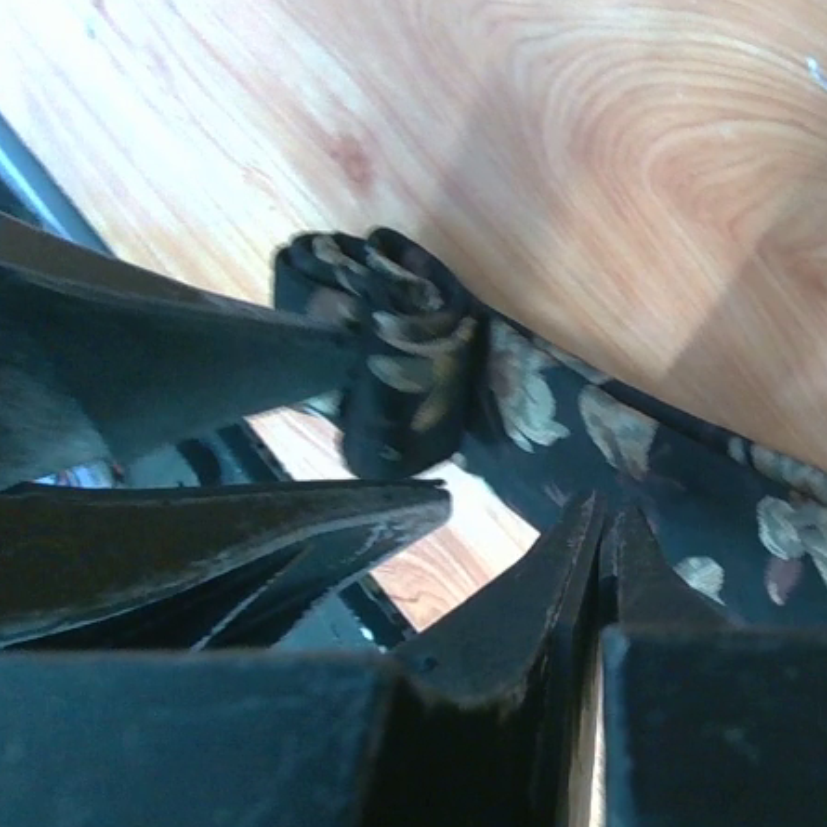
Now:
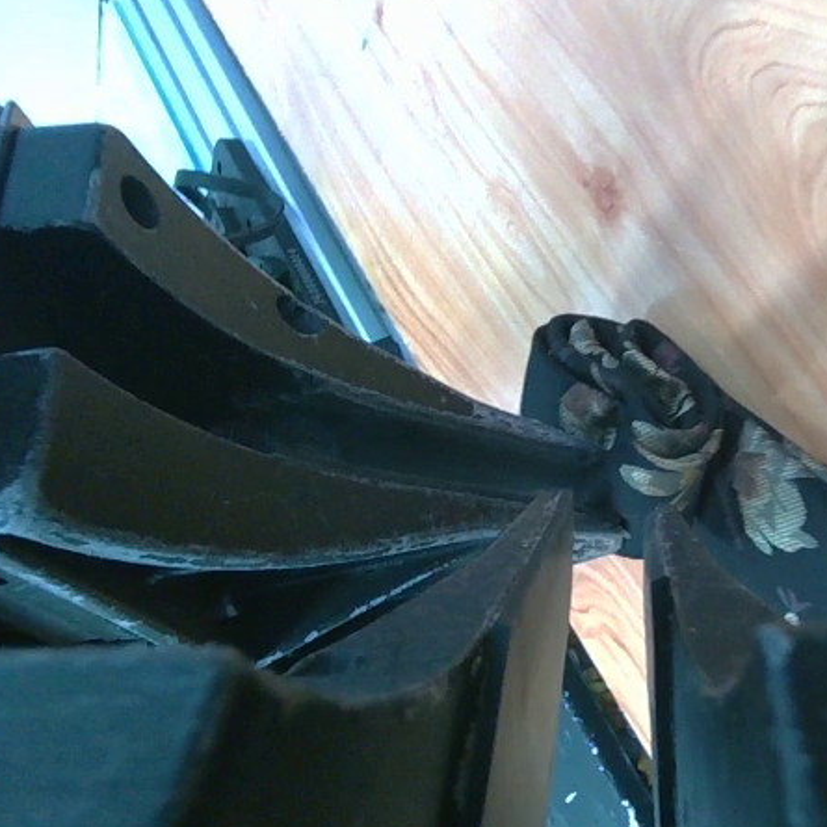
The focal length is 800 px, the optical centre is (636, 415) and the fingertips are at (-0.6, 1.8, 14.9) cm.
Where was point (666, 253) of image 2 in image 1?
[421, 216]
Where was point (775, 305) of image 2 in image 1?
[527, 249]
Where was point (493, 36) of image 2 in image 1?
[216, 7]
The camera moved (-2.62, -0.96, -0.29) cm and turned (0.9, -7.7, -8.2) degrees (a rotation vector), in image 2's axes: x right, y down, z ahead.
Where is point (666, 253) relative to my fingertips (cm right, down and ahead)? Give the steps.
Same point in image 1: (421, 216)
Lens distortion: small
Corrected for the turn = (421, 216) rotated by (-0.9, 7.7, 8.2) degrees = (562, 214)
Disparity in x = 562 - 666 = -104 px
Pixels from centre = 562 - 636 = -74 px
Depth = (focal length * move right - pixels from centre * move ahead) / disparity = (800 * (-2.62) - (-74) * (-0.29)) / (-104) = (-2096 - 21.46) / (-104) = -2117.46 / (-104) = 20.4 cm
Right of the camera = (x - centre x) * depth / focal length = (666 - 636) * 20.4 / 800 = 0.8 cm
Down from the camera = (y - centre y) * depth / focal length = (253 - 415) * 20.4 / 800 = -4.1 cm
Offset = (right, down, depth) - fingertips = (0.8, -4.1, 20.4) - (-0.6, 1.8, 14.9) = (1.4, -5.9, 5.5) cm
Is that point where the fingertips would close? no
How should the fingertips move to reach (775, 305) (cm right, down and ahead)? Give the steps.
Same point in image 1: (527, 249)
Lens distortion: small
Corrected for the turn = (527, 249) rotated by (-0.9, 7.7, 8.2) degrees = (659, 257)
Disparity in x = 659 - 775 = -116 px
Pixels from centre = 659 - 636 = 23 px
Depth = (focal length * move right - pixels from centre * move ahead) / disparity = (800 * (-2.62) - 23 * (-0.29)) / (-116) = (-2096 - (-6.67)) / (-116) = -2089.33 / (-116) = 18.0 cm
Right of the camera = (x - centre x) * depth / focal length = (775 - 636) * 18.0 / 800 = 3.1 cm
Down from the camera = (y - centre y) * depth / focal length = (305 - 415) * 18.0 / 800 = -2.5 cm
Offset = (right, down, depth) - fingertips = (3.1, -2.5, 18.0) - (-0.6, 1.8, 14.9) = (3.7, -4.3, 3.1) cm
Is that point where the fingertips would close? no
